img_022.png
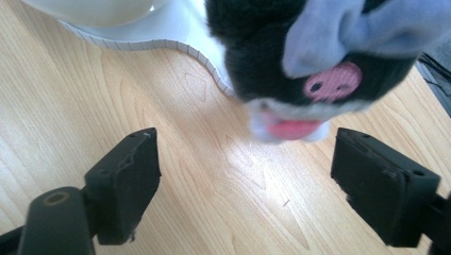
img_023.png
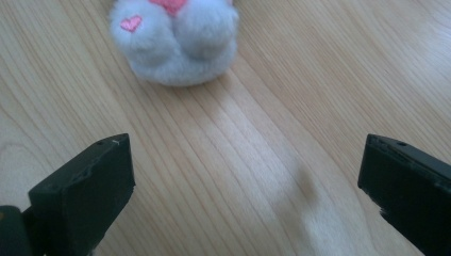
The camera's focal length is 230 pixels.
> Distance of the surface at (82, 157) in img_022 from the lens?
~19.4 cm
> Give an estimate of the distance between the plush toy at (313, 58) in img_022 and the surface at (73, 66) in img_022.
~20.5 cm
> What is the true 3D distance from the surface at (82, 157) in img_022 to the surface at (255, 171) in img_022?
~15.2 cm
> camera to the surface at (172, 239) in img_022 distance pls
~20.0 cm
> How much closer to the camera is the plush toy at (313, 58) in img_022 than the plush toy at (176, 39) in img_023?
2.3 cm
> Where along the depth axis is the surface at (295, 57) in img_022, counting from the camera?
~7.4 cm
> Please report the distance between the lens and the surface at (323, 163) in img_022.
~22.8 cm
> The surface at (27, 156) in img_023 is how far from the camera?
~11.7 cm
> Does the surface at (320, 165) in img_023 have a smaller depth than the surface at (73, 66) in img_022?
Yes
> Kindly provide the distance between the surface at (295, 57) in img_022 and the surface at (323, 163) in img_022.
~18.0 cm
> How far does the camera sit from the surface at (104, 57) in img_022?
~20.3 cm
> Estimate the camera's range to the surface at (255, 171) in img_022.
~21.6 cm
